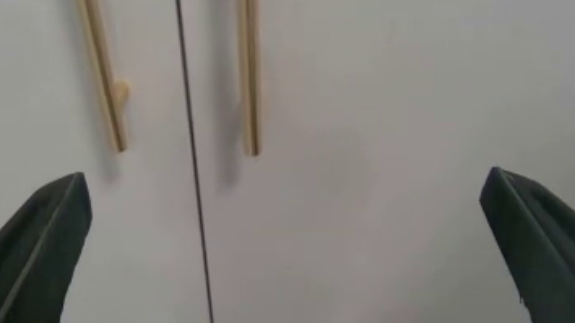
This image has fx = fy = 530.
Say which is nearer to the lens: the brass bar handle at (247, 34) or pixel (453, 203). brass bar handle at (247, 34)
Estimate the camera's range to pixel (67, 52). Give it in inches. 11.5
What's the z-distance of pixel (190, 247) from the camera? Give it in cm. 38.9
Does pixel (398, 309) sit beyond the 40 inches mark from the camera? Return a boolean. false
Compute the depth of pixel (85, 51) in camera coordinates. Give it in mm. 292
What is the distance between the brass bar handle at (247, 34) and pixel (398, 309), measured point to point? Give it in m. 0.275
